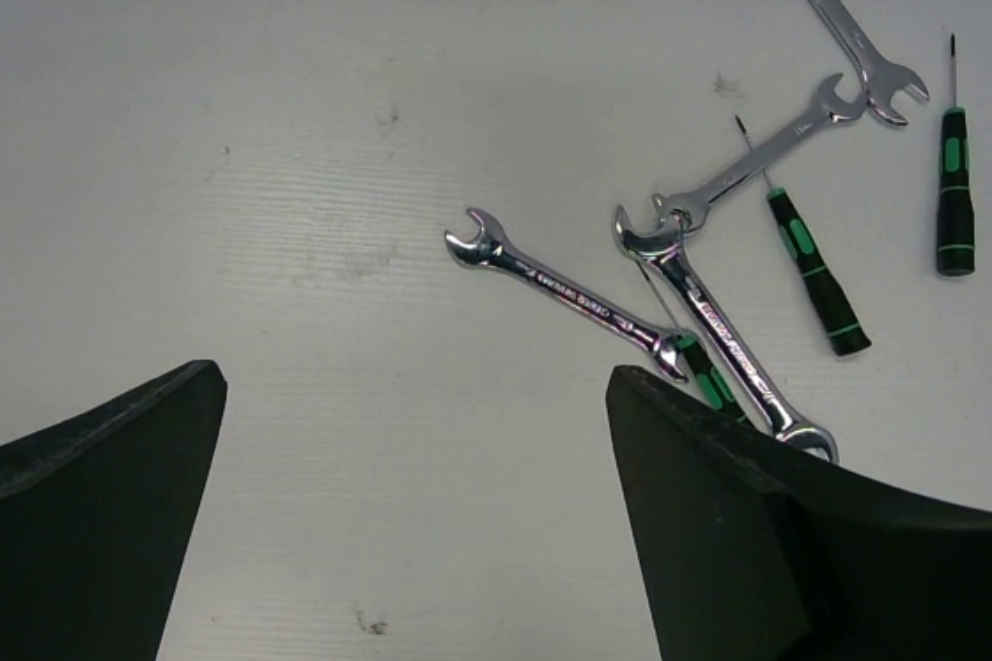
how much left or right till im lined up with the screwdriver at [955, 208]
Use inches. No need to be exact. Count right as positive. 11
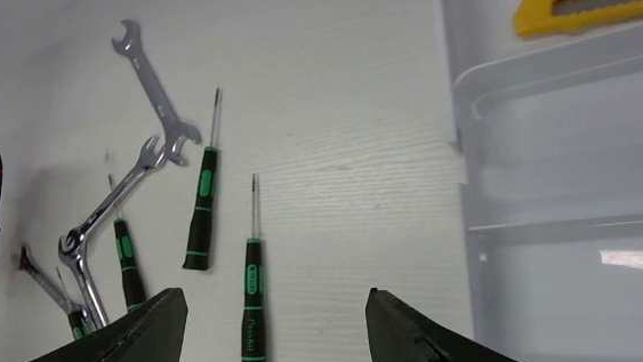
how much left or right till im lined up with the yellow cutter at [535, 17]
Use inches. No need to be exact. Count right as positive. 5
